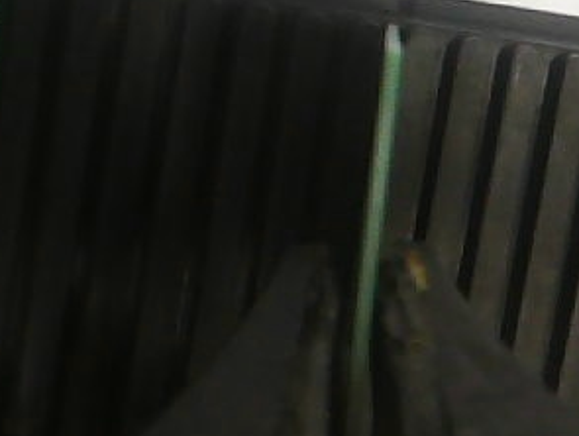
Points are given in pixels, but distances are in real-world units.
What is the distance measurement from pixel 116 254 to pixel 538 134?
7.5cm

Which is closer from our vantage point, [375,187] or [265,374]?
[265,374]

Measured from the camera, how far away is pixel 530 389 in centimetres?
8.7

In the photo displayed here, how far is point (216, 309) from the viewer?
17.0 cm

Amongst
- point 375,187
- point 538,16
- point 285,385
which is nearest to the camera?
point 285,385

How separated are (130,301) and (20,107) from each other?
3.8 cm

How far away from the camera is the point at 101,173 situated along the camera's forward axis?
6.54 inches

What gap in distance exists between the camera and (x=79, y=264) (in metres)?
0.169

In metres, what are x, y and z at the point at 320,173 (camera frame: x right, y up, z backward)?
(0.005, 0.008, -0.165)

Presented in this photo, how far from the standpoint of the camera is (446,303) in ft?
0.346

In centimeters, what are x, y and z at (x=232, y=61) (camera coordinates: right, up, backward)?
(-1.0, 2.6, -16.2)

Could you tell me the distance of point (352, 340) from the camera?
0.109 m

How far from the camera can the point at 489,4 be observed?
0.194 metres

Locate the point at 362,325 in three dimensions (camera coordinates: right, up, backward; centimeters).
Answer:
(0.8, -1.2, -10.9)

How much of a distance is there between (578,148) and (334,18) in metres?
0.048

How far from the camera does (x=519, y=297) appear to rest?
170 mm

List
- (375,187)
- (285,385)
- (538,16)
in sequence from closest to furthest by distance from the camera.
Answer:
(285,385)
(375,187)
(538,16)

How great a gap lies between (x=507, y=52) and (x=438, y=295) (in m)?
0.071

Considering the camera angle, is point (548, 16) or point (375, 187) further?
point (548, 16)

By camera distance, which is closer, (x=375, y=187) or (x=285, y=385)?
(x=285, y=385)

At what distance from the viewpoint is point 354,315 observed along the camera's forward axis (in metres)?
0.113
